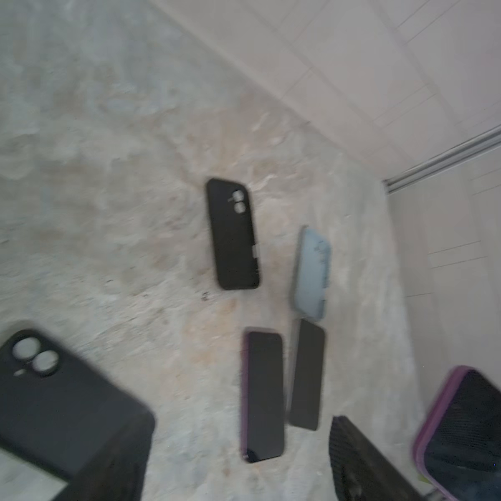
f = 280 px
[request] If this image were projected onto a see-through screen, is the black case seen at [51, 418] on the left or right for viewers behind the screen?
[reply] right
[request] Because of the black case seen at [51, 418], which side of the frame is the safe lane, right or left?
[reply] right
